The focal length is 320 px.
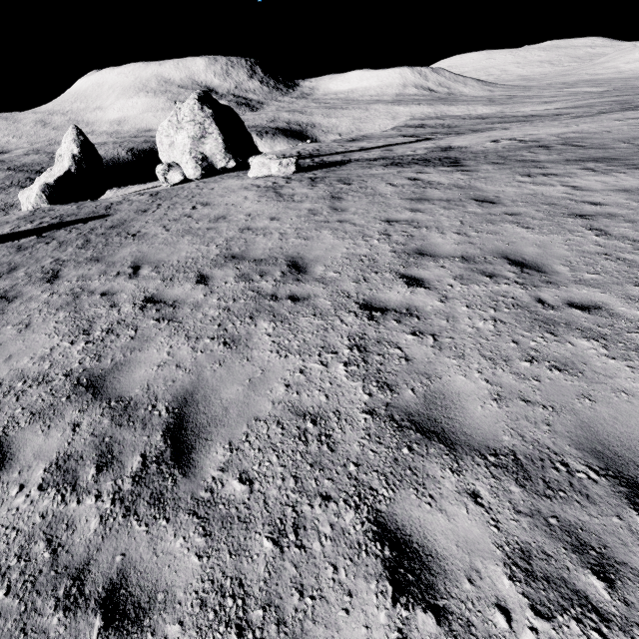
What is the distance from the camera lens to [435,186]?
35.3 feet

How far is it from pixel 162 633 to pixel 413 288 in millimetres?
4833

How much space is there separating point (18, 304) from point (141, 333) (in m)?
3.81

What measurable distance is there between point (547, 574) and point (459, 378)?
5.82 feet

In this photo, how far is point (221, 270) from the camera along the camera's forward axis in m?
6.86

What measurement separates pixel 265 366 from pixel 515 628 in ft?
10.2

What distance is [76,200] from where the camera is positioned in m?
26.9

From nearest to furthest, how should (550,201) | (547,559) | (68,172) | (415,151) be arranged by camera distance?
(547,559), (550,201), (415,151), (68,172)

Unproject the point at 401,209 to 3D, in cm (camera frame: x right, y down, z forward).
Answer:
(229, -307, 888)

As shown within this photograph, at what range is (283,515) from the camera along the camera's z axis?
2584mm

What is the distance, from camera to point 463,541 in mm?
2299

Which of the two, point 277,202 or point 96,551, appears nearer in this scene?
point 96,551

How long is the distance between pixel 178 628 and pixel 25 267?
10351mm

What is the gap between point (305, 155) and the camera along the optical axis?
37.7 meters

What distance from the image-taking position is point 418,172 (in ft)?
43.1

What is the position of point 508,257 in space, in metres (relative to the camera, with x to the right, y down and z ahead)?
(3.43, -1.13, 5.79)

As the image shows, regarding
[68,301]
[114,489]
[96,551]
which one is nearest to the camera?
[96,551]

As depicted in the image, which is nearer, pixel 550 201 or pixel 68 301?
pixel 68 301

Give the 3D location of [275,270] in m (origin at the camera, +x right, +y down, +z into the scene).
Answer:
(-0.91, -1.01, 6.55)

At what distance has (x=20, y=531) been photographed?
2.70 meters

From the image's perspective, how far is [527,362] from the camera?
11.9 feet

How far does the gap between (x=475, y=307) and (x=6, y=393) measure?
21.4 feet

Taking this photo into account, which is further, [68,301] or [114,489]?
[68,301]
